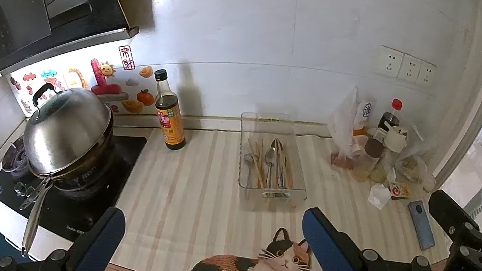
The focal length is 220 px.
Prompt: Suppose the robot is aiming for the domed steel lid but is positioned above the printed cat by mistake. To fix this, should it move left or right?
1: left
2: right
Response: 1: left

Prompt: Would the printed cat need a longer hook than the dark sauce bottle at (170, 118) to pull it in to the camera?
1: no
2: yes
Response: 1: no

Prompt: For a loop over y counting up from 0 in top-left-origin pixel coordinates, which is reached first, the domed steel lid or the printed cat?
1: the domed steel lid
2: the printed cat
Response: 1: the domed steel lid

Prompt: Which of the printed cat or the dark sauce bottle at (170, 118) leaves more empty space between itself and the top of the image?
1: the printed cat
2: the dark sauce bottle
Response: 1: the printed cat

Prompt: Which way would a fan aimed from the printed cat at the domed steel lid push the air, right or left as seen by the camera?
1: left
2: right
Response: 1: left

